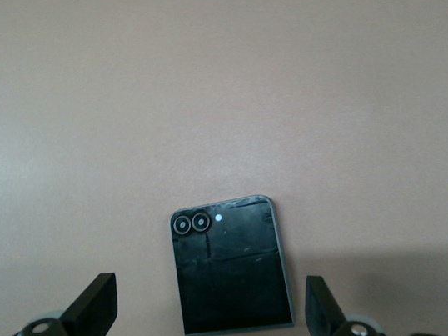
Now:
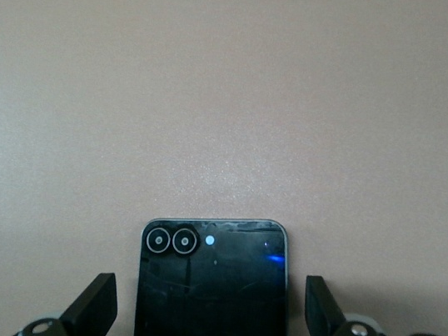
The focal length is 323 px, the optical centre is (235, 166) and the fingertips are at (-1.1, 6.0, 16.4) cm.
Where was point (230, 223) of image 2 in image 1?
[230, 203]
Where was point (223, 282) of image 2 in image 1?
[233, 245]
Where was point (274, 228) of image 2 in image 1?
[261, 200]
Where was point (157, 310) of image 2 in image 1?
[192, 273]
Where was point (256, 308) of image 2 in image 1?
[261, 260]
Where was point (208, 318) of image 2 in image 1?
[228, 272]
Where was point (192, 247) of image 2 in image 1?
[207, 225]
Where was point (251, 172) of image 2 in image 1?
[239, 162]
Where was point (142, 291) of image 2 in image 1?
[179, 263]
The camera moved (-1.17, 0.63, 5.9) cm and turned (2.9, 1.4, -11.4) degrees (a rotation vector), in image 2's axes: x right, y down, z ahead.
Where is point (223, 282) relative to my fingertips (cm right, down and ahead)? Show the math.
In image 1: (233, 245)
Lens distortion: small
With the camera's turn undone = (233, 245) rotated by (-2.9, -1.4, 11.4) degrees = (208, 260)
Shift in y = 260 - 282 = -22 px
Pixels from centre = 260 - 166 = 94 px
Depth = (focal length * move down - pixels from centre * move ahead) / shift = (323 * 0.63 - 94 * 5.9) / (-22) = (203.49 - 554.6) / (-22) = -351.11 / (-22) = 16.0 cm
Right of the camera = (x - centre x) * depth / focal length = (223 - 235) * 16.0 / 323 = -0.6 cm
Down from the camera = (y - centre y) * depth / focal length = (282 - 166) * 16.0 / 323 = 5.7 cm
Offset = (right, down, depth) - fingertips = (-0.6, 5.7, 16.0) - (-1.1, 6.0, 16.4) = (0.5, -0.3, -0.4) cm
Would the fingertips close on that exact spot? yes
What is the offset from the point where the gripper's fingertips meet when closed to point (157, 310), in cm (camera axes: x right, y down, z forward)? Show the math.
In image 1: (192, 273)
Lens distortion: small
With the camera's turn undone = (192, 273) rotated by (-2.9, -1.4, 11.4) degrees = (161, 280)
Shift in y = 280 - 310 = -30 px
Pixels from centre = 280 - 166 = 114 px
Depth = (focal length * move down - pixels from centre * move ahead) / shift = (323 * 0.63 - 114 * 5.9) / (-30) = (203.49 - 672.6) / (-30) = -469.11 / (-30) = 15.6 cm
Right of the camera = (x - centre x) * depth / focal length = (157 - 235) * 15.6 / 323 = -3.8 cm
Down from the camera = (y - centre y) * depth / focal length = (310 - 166) * 15.6 / 323 = 7.0 cm
Offset = (right, down, depth) - fingertips = (-3.8, 7.0, 15.6) - (-1.1, 6.0, 16.4) = (-2.7, 1.0, -0.8) cm
Would the fingertips close on that exact spot? maybe
